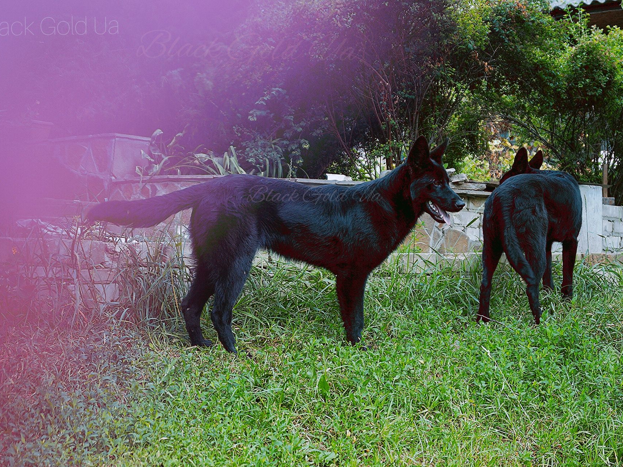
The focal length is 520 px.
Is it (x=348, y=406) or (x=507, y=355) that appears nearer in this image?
(x=348, y=406)

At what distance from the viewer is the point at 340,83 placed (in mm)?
7652

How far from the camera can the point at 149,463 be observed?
6.79 feet

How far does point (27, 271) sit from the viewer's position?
341cm

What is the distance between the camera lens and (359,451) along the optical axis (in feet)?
7.46

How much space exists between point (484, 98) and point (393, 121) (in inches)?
87.9

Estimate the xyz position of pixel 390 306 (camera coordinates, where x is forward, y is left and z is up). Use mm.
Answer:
(4042, -610, -561)

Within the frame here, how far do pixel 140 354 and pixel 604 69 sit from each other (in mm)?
7854

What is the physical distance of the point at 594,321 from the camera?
385 cm

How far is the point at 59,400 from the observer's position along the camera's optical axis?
7.69 feet

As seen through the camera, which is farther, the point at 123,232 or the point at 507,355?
the point at 123,232

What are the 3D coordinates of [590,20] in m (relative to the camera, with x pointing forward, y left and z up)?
(9.53, -5.08, 3.88)

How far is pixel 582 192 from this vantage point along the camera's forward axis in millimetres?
6251

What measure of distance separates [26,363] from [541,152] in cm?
405

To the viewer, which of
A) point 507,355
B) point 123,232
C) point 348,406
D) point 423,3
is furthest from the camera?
point 423,3

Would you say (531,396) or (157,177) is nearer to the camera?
(531,396)

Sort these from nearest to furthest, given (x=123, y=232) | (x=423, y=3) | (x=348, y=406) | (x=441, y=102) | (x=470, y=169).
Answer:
(x=348, y=406) < (x=123, y=232) < (x=423, y=3) < (x=441, y=102) < (x=470, y=169)

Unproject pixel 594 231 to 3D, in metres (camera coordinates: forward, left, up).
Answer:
(6.52, -3.52, 0.03)

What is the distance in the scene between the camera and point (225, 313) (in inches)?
124

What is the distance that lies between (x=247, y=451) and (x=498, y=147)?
10109mm

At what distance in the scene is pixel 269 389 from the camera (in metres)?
2.57

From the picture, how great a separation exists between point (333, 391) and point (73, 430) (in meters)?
1.20

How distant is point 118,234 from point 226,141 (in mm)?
3469
